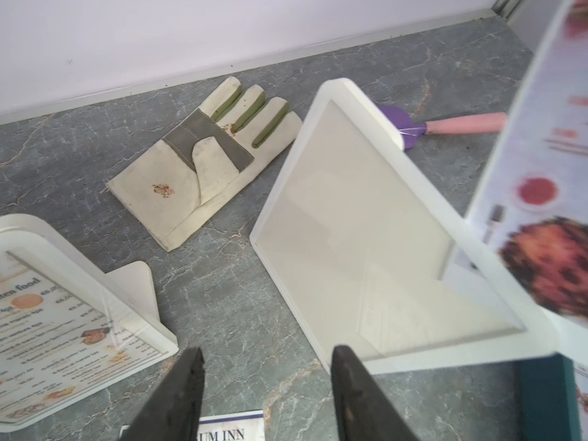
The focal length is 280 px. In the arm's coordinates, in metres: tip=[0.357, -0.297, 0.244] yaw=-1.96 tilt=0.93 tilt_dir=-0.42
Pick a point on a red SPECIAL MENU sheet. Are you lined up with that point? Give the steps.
Red SPECIAL MENU sheet: pixel (561, 211)
Spot straight below the gripper: (253, 356)
Gap right in the image ~ 0.113 m
Gap up in the image ~ 0.048 m
Image right, in the arm's axes = (cos(yaw), sin(yaw)) = (cos(-1.96), sin(-1.96)) = (-0.379, -0.925)
Image up, in the arm's axes = (-sin(yaw), cos(yaw)) = (0.925, -0.379)
Move = gap right * image right + gap up * image up = 0.113 * (-0.379, -0.925) + 0.048 * (0.925, -0.379) = (0.002, -0.123) m
Target = tip + move = (0.357, -0.297) + (0.002, -0.123) = (0.359, -0.420) m
Length of the move = sqrt(0.002**2 + (-0.123)**2) = 0.123 m
Lined up (within 0.02 m)? 0.123 >= 0.02, so no
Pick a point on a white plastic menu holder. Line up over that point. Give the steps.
White plastic menu holder: pixel (1, 329)
Spot straight below the gripper: (253, 356)
Gap right in the image ~ -0.154 m
Gap up in the image ~ 0.015 m
Image right, in the arm's axes = (cos(yaw), sin(yaw)) = (cos(-1.96), sin(-1.96)) = (-0.379, -0.925)
Image up, in the arm's axes = (-sin(yaw), cos(yaw)) = (0.925, -0.379)
Move = gap right * image right + gap up * image up = -0.154 * (-0.379, -0.925) + 0.015 * (0.925, -0.379) = (0.072, 0.137) m
Target = tip + move = (0.357, -0.297) + (0.072, 0.137) = (0.429, -0.160) m
Length of the move = sqrt(0.072**2 + 0.137**2) = 0.155 m
Lined up before moving (within 0.02 m)? 0.155 >= 0.02, so no
